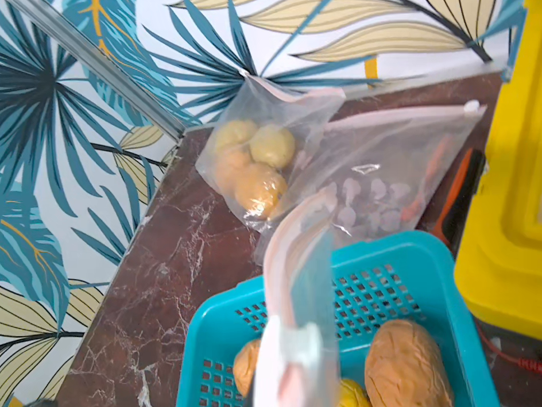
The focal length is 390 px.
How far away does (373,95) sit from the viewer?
1.853 feet

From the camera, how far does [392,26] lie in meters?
0.50

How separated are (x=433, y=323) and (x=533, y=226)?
7.41 inches

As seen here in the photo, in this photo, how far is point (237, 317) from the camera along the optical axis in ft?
1.33

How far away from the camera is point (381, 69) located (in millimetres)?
567

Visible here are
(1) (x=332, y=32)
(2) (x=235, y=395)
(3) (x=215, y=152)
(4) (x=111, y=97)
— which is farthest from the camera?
(4) (x=111, y=97)

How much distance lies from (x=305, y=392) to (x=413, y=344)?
26.7 cm

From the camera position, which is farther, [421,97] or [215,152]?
[215,152]

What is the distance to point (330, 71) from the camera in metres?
0.60

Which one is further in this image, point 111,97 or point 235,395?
point 111,97

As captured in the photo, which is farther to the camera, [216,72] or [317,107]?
[216,72]

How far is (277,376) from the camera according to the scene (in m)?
0.09

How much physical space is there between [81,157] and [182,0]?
14.90 inches

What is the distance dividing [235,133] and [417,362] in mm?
416

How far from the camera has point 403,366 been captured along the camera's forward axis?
31.3cm

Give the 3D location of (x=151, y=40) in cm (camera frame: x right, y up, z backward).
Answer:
(-22.2, 28.3, -69.4)

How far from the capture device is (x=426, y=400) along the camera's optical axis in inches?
11.78

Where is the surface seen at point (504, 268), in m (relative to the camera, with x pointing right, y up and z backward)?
(0.113, -0.028, -0.190)

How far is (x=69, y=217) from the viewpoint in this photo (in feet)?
2.52

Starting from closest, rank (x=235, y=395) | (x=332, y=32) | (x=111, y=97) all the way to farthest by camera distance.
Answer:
(x=235, y=395), (x=332, y=32), (x=111, y=97)

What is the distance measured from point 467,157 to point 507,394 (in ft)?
0.66

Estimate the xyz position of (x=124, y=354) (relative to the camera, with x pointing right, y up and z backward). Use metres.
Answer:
(-0.229, -0.216, -0.626)

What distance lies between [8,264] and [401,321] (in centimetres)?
67.4
